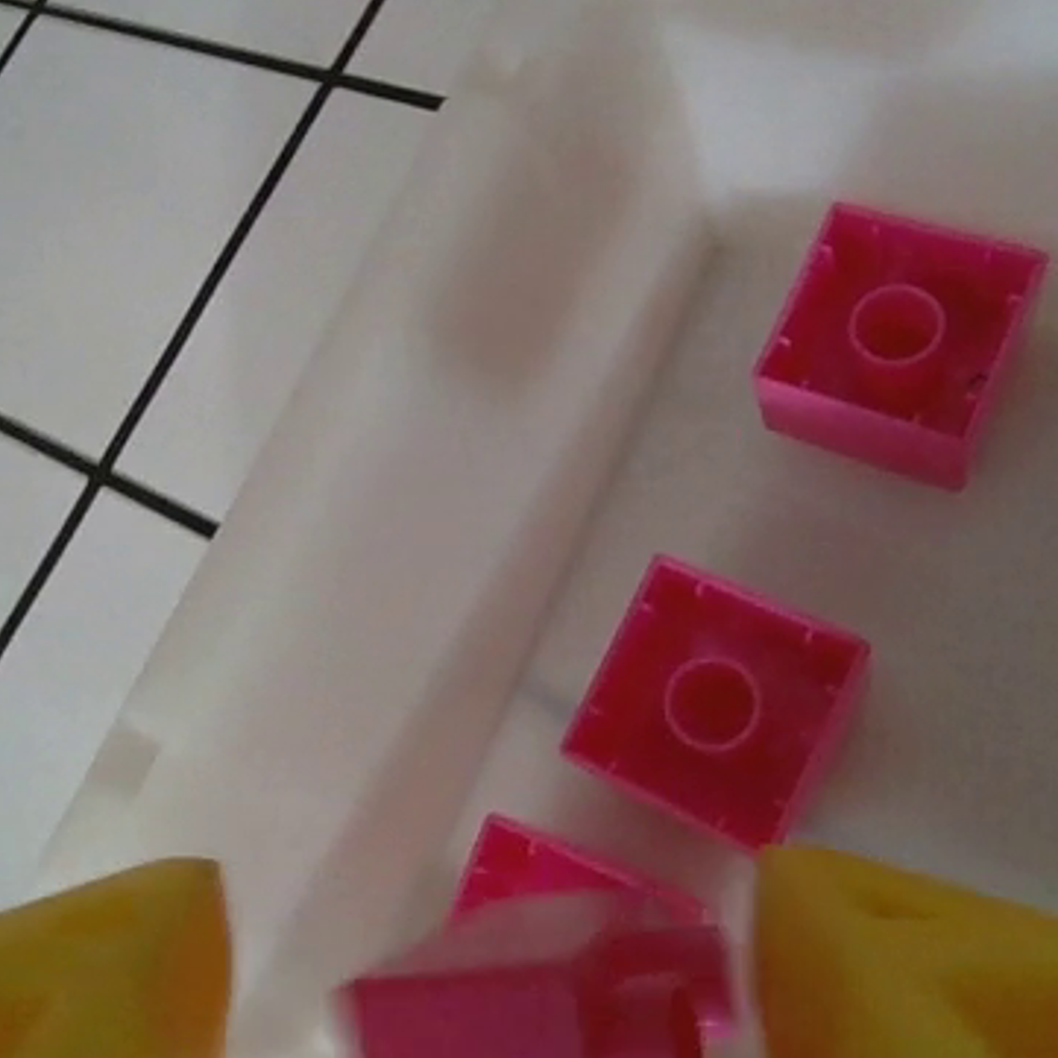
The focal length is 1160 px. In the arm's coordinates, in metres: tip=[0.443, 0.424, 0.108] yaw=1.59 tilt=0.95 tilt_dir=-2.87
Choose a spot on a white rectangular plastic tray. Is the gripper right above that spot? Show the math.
White rectangular plastic tray: at (490, 356)
Spot straight below the gripper: (680, 963)
Error right in the image: about -0.008 m
Error up in the image: about 0.070 m
Image right, in the arm's axes = (cos(yaw), sin(yaw)) = (cos(1.59), sin(1.59)) = (-0.019, 1.000)
Image up, in the arm's axes = (-sin(yaw), cos(yaw)) = (-1.000, -0.019)
Move = error right * image right + error up * image up = -0.008 * (-0.019, 1.000) + 0.070 * (-1.000, -0.019) = (-0.070, -0.009) m
New position = tip + move = (0.443, 0.424) + (-0.070, -0.009) = (0.373, 0.415) m
Length of the move = sqrt((-0.070)^2 + (-0.009)^2) = 0.071 m
Lined up (within 0.02 m)? 0.071 >= 0.02, so no
